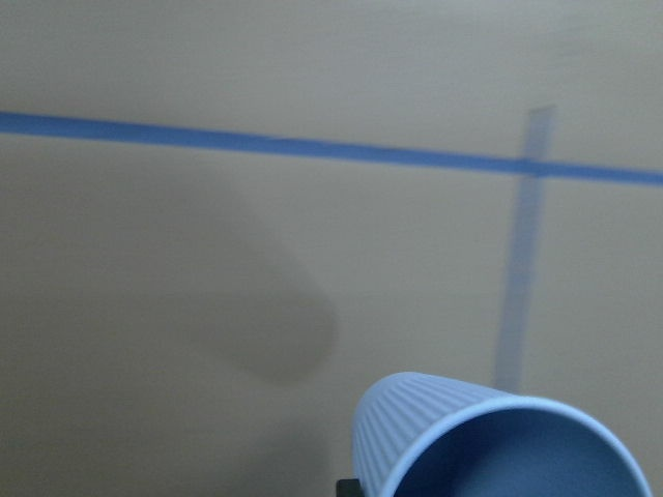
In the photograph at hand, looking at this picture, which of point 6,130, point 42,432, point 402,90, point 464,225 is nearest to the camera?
point 6,130

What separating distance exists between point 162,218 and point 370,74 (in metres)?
0.149

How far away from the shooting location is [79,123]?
0.245 metres

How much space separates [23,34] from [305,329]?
21.3 cm

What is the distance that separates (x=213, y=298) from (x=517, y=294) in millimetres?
203

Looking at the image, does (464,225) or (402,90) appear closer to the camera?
(402,90)

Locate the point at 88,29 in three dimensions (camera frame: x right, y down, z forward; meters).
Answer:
(-0.122, -0.112, 0.241)

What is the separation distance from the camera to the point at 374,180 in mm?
297

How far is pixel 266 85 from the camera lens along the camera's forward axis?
0.892 ft

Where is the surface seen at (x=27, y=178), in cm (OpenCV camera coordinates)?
(-15.2, -3.6, 24.0)

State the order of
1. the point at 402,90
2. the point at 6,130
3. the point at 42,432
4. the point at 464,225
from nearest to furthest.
the point at 6,130, the point at 42,432, the point at 402,90, the point at 464,225

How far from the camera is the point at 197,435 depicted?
0.919ft

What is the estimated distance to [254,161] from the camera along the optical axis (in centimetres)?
27.3

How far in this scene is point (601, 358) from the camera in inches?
13.80

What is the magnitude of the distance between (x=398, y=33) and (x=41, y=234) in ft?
0.758

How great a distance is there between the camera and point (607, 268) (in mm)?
353

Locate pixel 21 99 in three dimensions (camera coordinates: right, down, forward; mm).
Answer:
(-153, -74, 236)

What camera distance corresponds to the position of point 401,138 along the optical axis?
0.985 feet

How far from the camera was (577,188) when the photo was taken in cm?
34.6

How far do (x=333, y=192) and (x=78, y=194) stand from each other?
0.454 feet

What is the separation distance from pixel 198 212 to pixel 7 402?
5.46 inches

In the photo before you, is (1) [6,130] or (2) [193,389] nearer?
(1) [6,130]

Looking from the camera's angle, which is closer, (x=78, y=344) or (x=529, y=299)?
(x=78, y=344)
